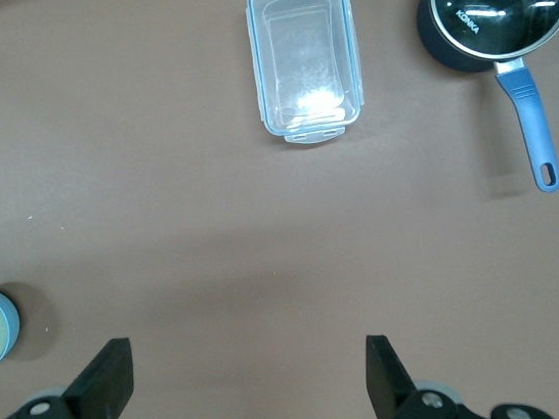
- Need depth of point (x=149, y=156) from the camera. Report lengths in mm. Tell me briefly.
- Point (x=149, y=156) sits about 633 mm away.
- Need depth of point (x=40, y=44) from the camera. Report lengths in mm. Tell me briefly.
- Point (x=40, y=44) sits about 633 mm away.
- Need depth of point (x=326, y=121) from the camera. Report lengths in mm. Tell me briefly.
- Point (x=326, y=121) sits about 553 mm away.
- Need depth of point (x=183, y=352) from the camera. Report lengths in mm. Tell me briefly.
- Point (x=183, y=352) sits about 657 mm away.
